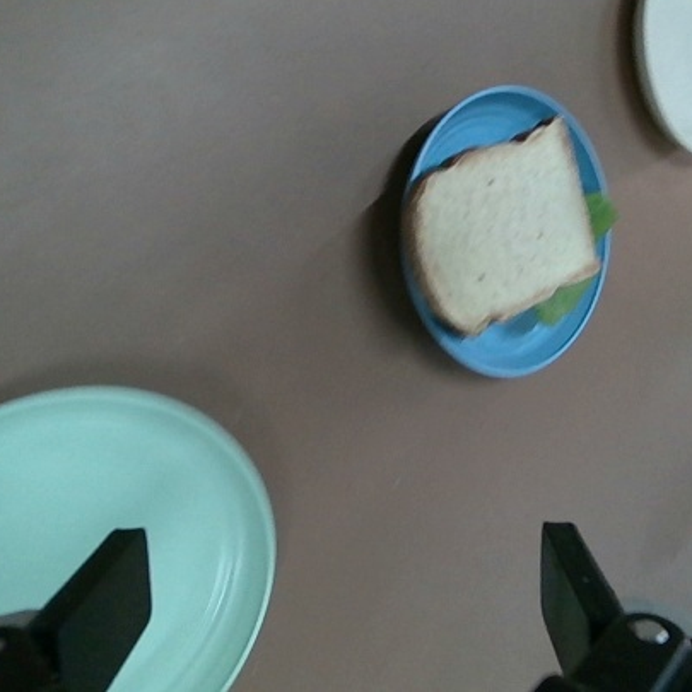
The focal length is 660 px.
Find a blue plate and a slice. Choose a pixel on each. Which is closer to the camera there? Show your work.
Blue plate: pixel (520, 346), depth ~ 48.6 cm
Slice: pixel (498, 229), depth ~ 40.7 cm
Comparison: 40.7 < 48.6
Closer to the camera: slice
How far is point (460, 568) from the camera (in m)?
0.477
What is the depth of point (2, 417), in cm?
28.5
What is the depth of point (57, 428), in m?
0.308
